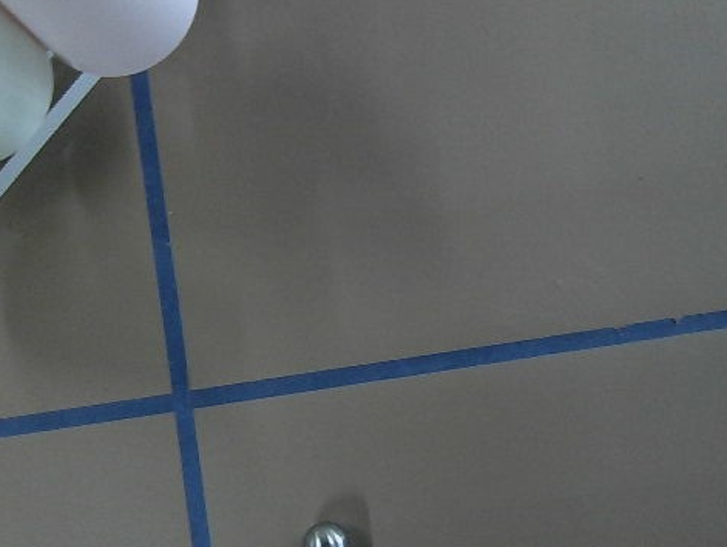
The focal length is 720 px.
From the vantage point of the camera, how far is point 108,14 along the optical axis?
0.896ft

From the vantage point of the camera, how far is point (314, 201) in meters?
0.386

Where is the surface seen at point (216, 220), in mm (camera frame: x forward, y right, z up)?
(385, -78, 28)

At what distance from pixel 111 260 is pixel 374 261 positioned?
0.139 m

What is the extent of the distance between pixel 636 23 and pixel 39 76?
0.300m

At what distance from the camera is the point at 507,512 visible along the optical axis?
37.3cm

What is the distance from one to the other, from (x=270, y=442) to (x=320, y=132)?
0.548 feet

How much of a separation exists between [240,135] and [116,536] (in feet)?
0.730

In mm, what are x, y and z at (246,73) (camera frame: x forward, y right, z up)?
(391, -63, 107)

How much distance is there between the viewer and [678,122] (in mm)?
389

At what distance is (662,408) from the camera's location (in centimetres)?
37.7

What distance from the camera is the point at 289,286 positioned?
1.254 feet

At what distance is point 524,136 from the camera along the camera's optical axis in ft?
1.273

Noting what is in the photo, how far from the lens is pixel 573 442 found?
0.376 m

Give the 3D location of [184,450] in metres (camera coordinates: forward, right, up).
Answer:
(0.376, -0.095, -0.094)

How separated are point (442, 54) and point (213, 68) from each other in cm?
12.2

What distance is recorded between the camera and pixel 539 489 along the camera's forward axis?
374mm

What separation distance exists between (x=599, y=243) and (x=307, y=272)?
156 millimetres
